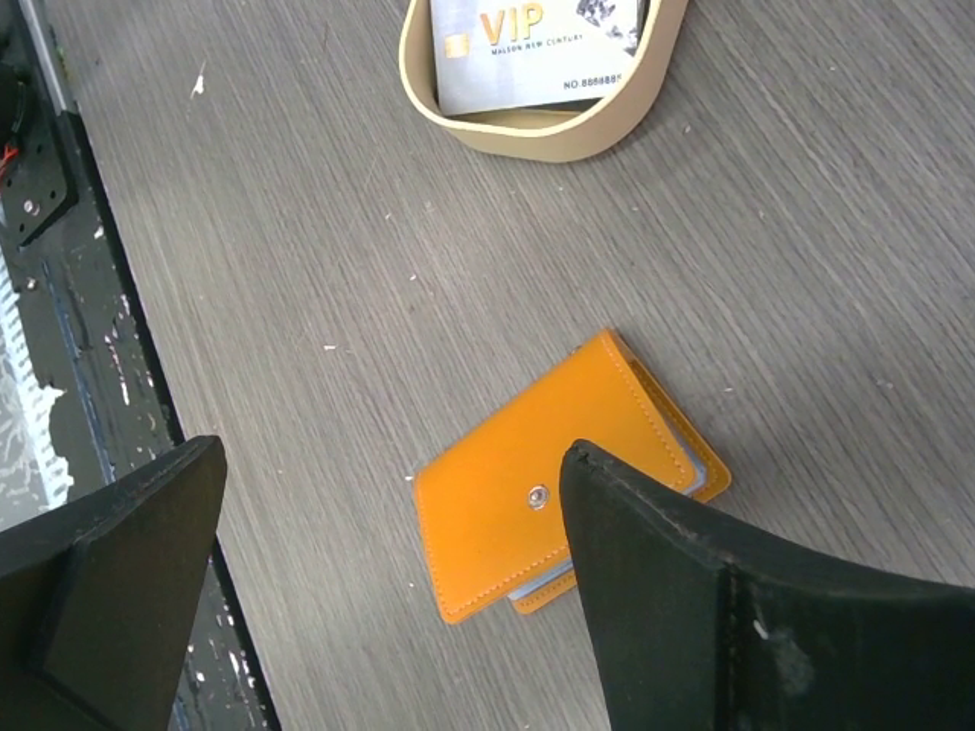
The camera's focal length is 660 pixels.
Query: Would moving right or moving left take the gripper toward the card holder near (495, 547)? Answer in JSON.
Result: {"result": "right"}
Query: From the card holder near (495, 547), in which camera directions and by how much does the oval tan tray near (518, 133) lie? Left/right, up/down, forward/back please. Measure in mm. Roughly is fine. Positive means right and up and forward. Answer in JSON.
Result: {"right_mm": 8, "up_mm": 155, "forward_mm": -6}
